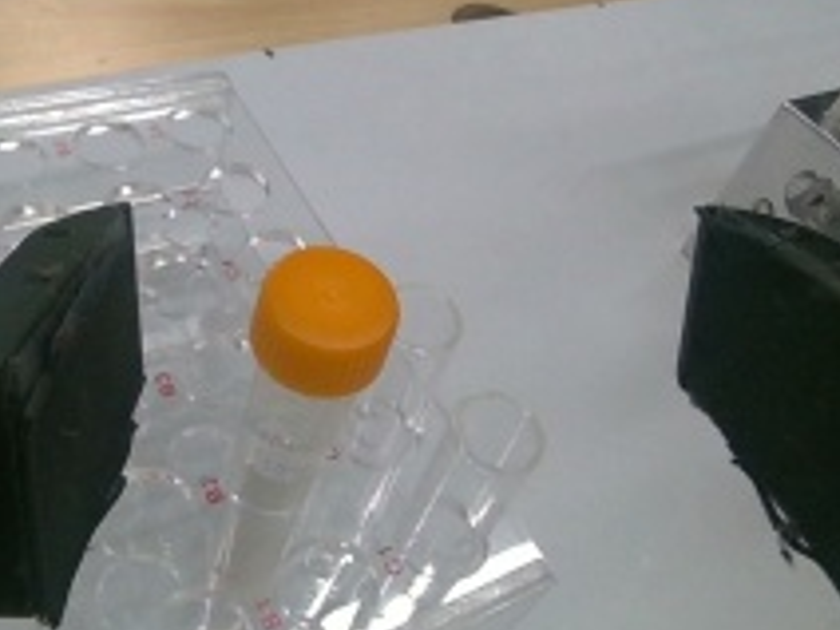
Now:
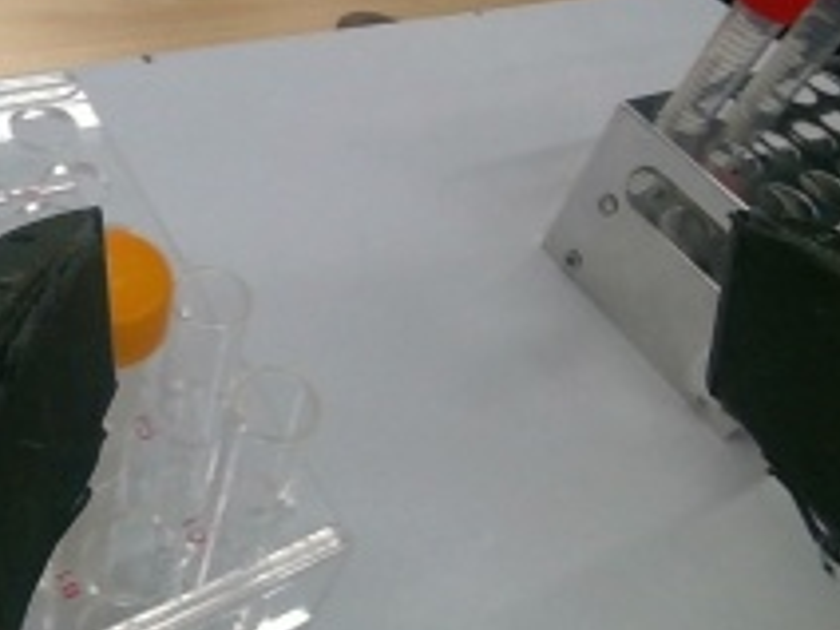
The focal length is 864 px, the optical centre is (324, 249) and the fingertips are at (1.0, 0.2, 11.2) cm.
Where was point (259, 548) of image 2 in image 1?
[461, 580]
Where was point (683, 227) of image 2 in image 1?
out of view
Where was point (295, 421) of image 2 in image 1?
[509, 452]
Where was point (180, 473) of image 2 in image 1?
[371, 498]
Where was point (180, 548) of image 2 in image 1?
[377, 578]
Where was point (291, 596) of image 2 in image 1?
out of view
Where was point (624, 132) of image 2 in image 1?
[786, 134]
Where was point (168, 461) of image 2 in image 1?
[357, 486]
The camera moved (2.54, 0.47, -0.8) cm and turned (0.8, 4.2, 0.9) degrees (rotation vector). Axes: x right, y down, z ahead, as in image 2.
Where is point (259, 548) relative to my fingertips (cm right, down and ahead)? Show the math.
Match in image 1: (461, 580)
Lens distortion: small
Without the rotation = (461, 580) rotated by (-0.8, -4.2, -0.9) degrees = (403, 589)
Disparity in x = 403 - 259 = 144 px
Pixels from centre = 403 - 324 = 79 px
Depth = (focal length · move right - pixels from centre · move ahead) / disparity = (864 · 2.54 - 79 · (-0.8)) / 144 = (2194.56 - (-63.2)) / 144 = 2257.76 / 144 = 15.7 cm
Right of the camera = (x - centre x) · depth / focal length = (259 - 324) · 15.7 / 864 = -1.2 cm
Down from the camera = (y - centre y) · depth / focal length = (548 - 249) · 15.7 / 864 = 5.4 cm
Offset = (right, down, depth) - fingertips = (-1.2, 5.4, 15.7) - (1.0, 0.2, 11.2) = (-2.2, 5.2, 4.5) cm
Would the fingertips close on that exact spot? no
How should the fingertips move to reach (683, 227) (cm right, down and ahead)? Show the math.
Match in image 1: out of view, so can't triangulate
Estimated depth ≈ 29.5 cm
Right of the camera = (x - centre x) · depth / focal length = (683 - 324) · 29.5 / 864 = 12.3 cm
Down from the camera = (y - centre y) · depth / focal length = (227 - 249) · 29.5 / 864 = -0.8 cm
Offset = (right, down, depth) - fingertips = (12.3, -0.8, 29.5) - (1.0, 0.2, 11.2) = (11.3, -1.0, 18.3) cm
Would the fingertips close on that exact spot? no
